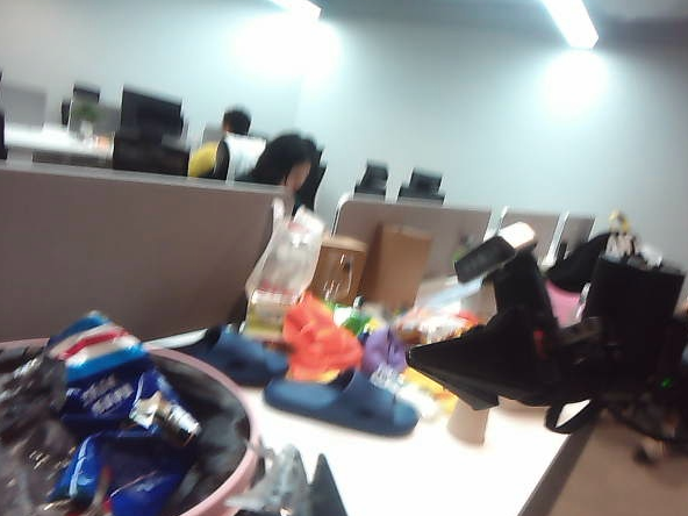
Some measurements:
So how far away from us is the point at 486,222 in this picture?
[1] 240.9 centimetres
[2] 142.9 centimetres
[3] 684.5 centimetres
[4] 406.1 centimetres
[1] 240.9 centimetres
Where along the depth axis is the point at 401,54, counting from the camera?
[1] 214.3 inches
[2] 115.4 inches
[1] 214.3 inches
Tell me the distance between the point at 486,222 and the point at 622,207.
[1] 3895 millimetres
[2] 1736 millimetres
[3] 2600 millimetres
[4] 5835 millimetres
[3] 2600 millimetres
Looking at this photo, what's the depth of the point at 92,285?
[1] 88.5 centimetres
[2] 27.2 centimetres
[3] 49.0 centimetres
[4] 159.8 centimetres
[1] 88.5 centimetres
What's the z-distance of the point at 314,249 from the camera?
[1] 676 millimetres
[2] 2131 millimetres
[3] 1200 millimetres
[3] 1200 millimetres
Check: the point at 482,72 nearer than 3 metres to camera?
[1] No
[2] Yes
[1] No
